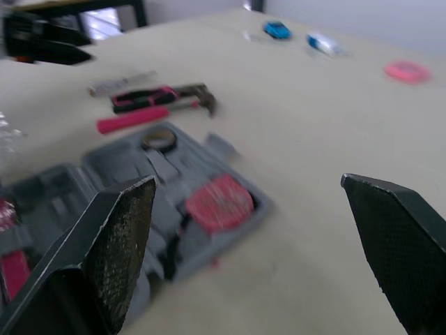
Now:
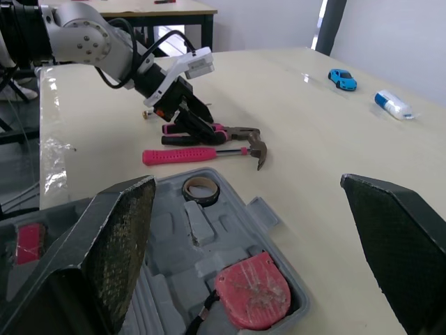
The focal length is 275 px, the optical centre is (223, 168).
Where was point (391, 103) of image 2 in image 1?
[324, 44]
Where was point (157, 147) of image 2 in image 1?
[110, 116]
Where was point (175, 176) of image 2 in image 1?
[132, 135]
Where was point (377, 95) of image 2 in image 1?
[310, 38]
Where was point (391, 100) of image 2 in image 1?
[324, 41]
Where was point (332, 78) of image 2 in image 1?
[267, 30]
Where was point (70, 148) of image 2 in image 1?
[21, 134]
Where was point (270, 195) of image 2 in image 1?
[224, 134]
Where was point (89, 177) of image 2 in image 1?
[47, 154]
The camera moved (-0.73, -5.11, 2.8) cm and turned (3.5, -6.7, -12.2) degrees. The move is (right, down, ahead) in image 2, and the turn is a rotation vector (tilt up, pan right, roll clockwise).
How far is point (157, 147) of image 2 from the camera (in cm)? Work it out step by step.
Match in image 1: (110, 116)
Lens distortion: small
Corrected for the turn = (110, 116) rotated by (-3.5, 6.7, 12.2) degrees = (158, 116)
Shift in y = 116 - 147 = -31 px
Pixels from centre = 116 - 168 = -52 px
Depth = (focal length * move down - pixels from centre * move ahead) / shift = (275 * (-5.11) - (-52) * 2.8) / (-31) = (-1405.25 - (-145.6)) / (-31) = -1259.65 / (-31) = 40.6 cm
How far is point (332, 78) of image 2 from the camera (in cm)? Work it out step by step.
Match in image 1: (267, 30)
Lens distortion: small
Corrected for the turn = (267, 30) rotated by (-3.5, 6.7, 12.2) degrees = (326, 62)
Shift in y = 62 - 78 = -16 px
Pixels from centre = 62 - 168 = -106 px
Depth = (focal length * move down - pixels from centre * move ahead) / shift = (275 * (-5.11) - (-106) * 2.8) / (-16) = (-1405.25 - (-296.8)) / (-16) = -1108.45 / (-16) = 69.3 cm
